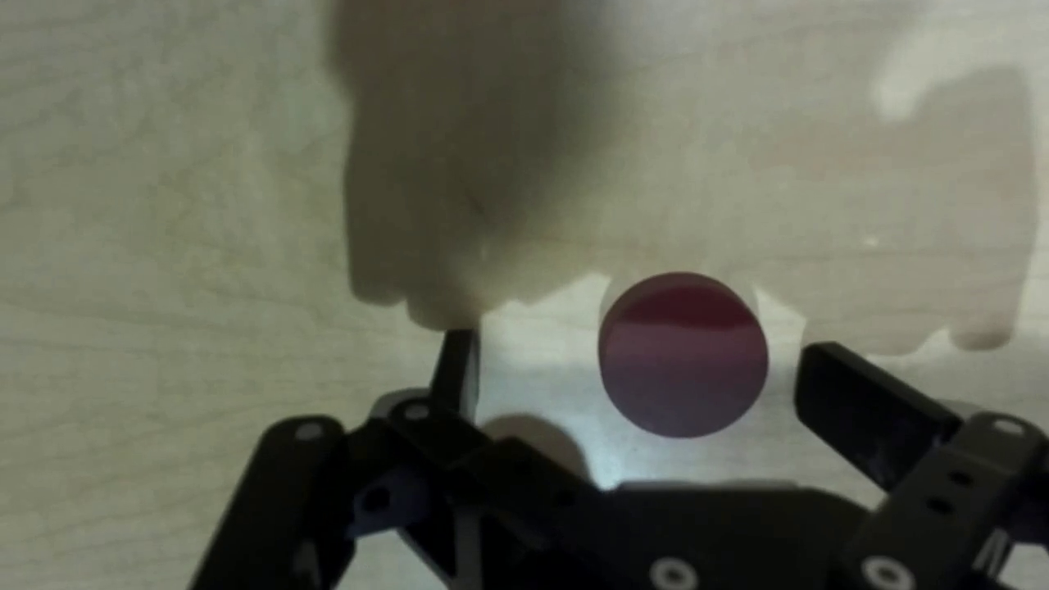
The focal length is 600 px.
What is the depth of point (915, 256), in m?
0.144
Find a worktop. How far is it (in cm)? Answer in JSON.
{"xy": [164, 206], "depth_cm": 15.4}
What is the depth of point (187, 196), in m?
0.153
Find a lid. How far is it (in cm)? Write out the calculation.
Pixel: (685, 356)
Edge pixels: (601, 375), (764, 334)
Size in pixels = √((764 - 601)² + (375 - 334)²) = 168 px
True size ≈ 3.8 cm
Depth = focal length · true size / size in pixels = 600 · 3.8 / 168 = 13.6 cm
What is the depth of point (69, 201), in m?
0.155
